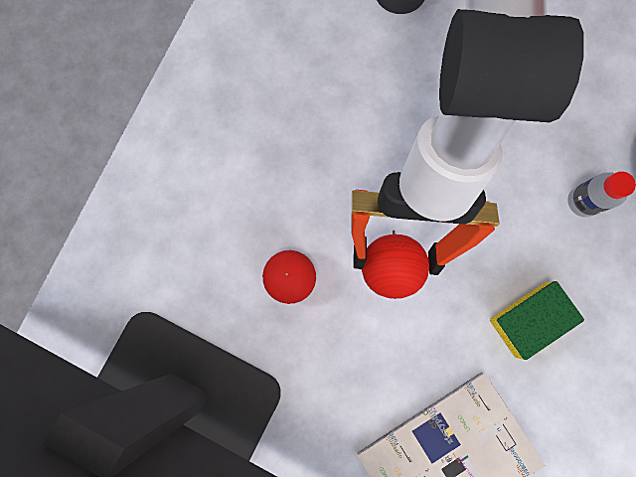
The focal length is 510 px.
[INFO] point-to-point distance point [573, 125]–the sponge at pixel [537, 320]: 27.6 cm
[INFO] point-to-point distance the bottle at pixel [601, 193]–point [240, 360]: 48.4 cm
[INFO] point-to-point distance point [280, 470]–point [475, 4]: 56.2 cm
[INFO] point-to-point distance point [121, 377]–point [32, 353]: 12.4 cm
